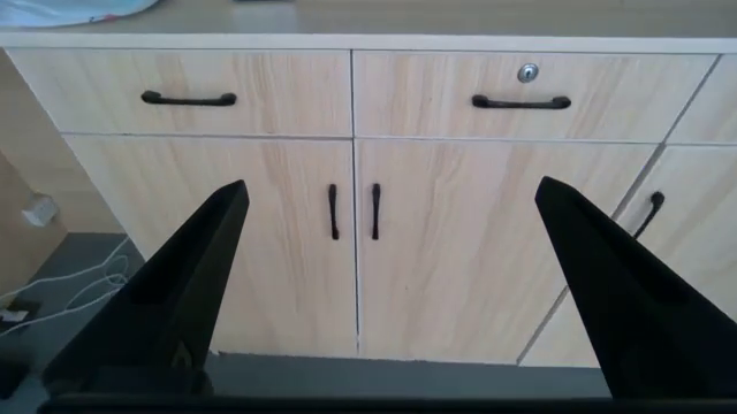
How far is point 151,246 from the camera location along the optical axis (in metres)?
0.69

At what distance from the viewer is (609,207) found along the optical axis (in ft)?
1.98

